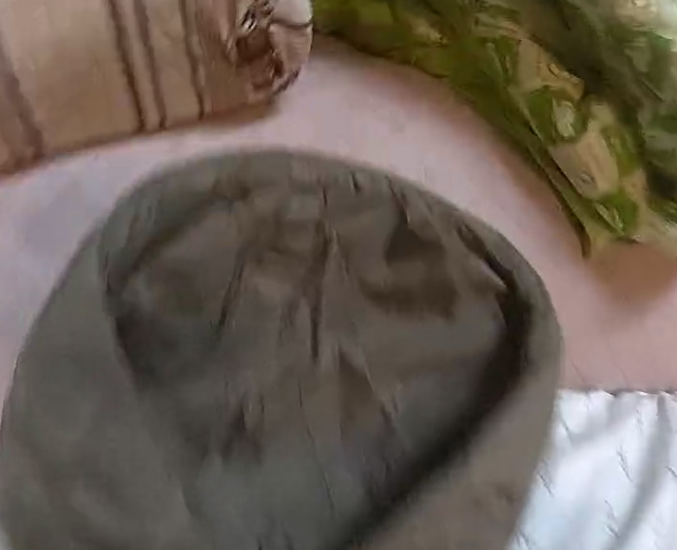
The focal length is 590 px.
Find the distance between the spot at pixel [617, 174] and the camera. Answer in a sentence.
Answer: In this image, the depth of the spot at pixel [617, 174] is roughly 351 millimetres.
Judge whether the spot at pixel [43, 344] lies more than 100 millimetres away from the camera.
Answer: Yes.
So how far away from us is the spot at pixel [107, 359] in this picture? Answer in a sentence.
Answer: Looking through the camera, the spot at pixel [107, 359] is about 205 millimetres away.
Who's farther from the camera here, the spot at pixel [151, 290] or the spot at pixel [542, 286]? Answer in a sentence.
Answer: Of the spot at pixel [151, 290] and the spot at pixel [542, 286], the more distant from the viewpoint is the spot at pixel [542, 286].
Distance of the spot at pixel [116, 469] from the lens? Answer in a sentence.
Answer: The picture puts the spot at pixel [116, 469] at a depth of 206 millimetres.
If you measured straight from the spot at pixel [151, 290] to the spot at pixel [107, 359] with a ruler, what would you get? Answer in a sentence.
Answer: The distance separating the spot at pixel [151, 290] and the spot at pixel [107, 359] is roughly 44 millimetres.
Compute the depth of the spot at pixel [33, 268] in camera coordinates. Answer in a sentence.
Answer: The range from the camera to the spot at pixel [33, 268] is 320 millimetres.
